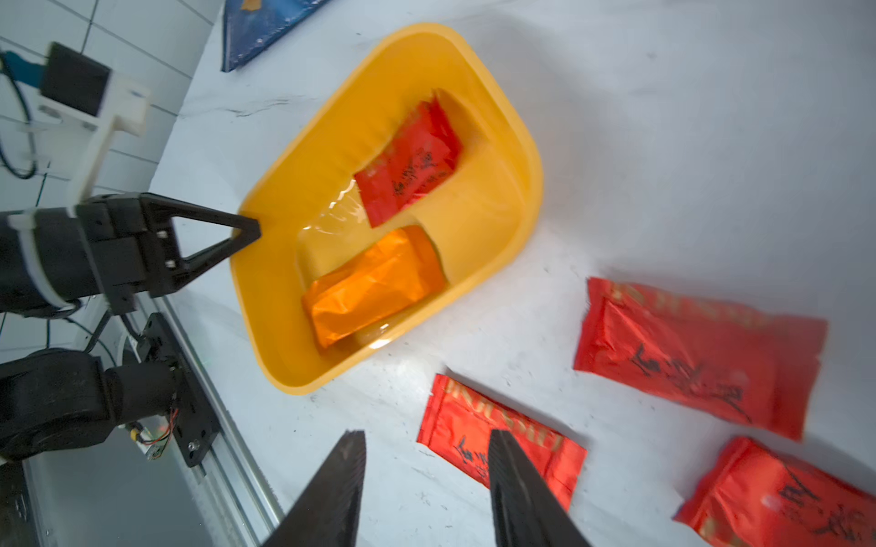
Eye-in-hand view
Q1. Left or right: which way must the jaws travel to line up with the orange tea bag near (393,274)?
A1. Pretty sure it's left.

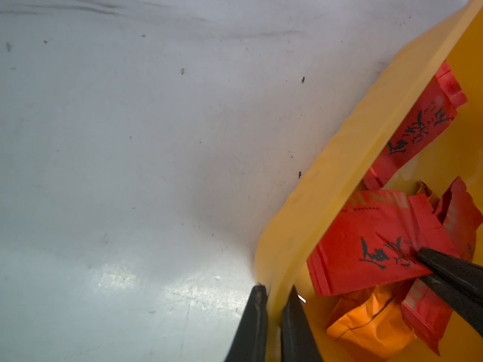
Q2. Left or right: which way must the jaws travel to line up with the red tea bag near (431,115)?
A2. Pretty sure it's right.

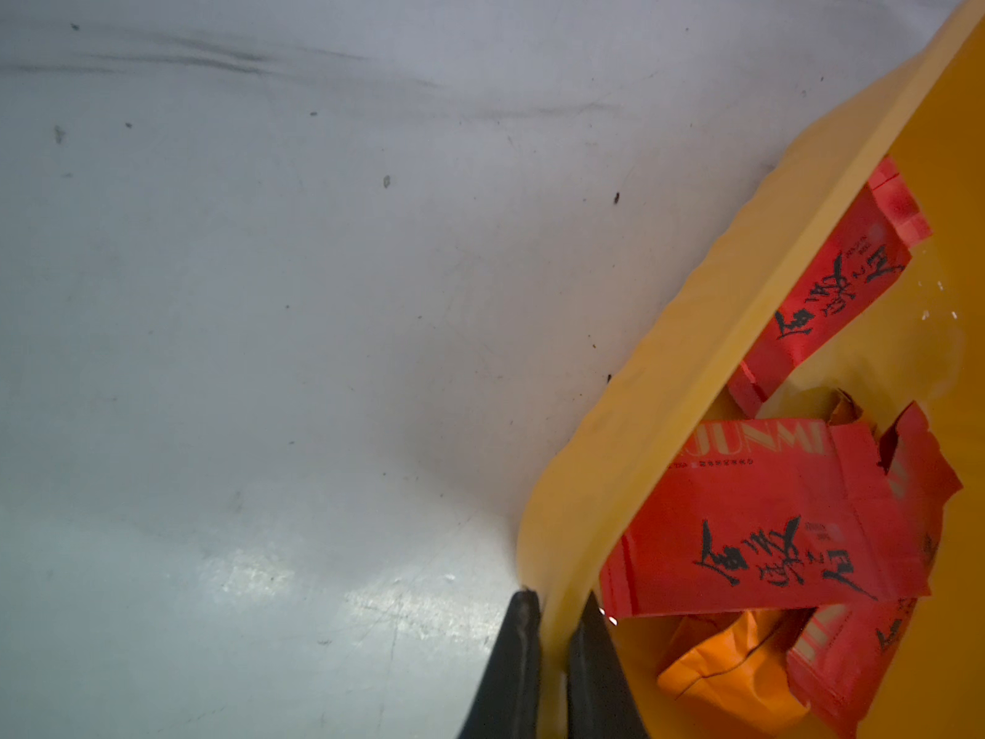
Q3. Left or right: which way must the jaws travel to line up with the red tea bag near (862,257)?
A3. Pretty sure it's right.

